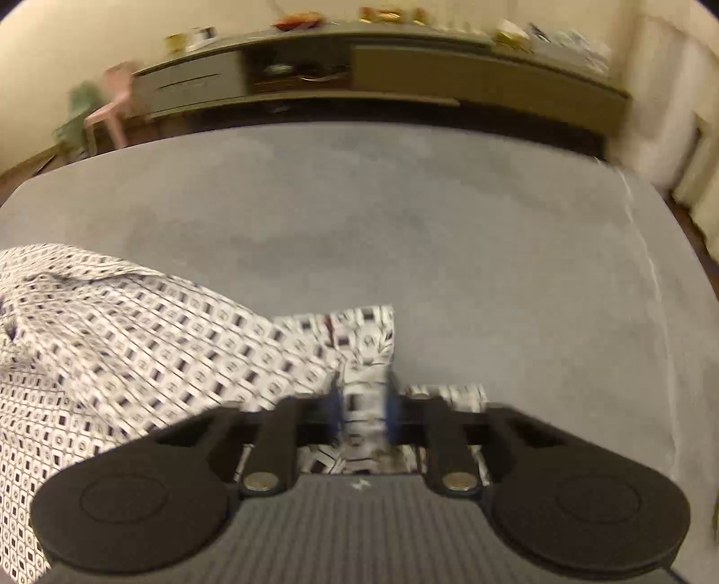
The distance from the camera to the bed at (450, 225) is 8 inches.
In terms of distance to the camera, between the surface at (144, 98) and the surface at (119, 125) the larger belongs to the surface at (119, 125).
Straight-line distance, the bed at (450, 225) to the surface at (295, 83): 56 inches.
Along the camera's viewing axis, the surface at (375, 212) is 9 inches out.
In this image, the depth of the surface at (295, 83) is roughly 48 inches.
Measured point to point, the surface at (487, 248) and the surface at (144, 98) are 76 inches apart.
Looking through the camera, the surface at (188, 280) is about 7 inches away.
In camera coordinates, the surface at (487, 248) has a depth of 8 inches.
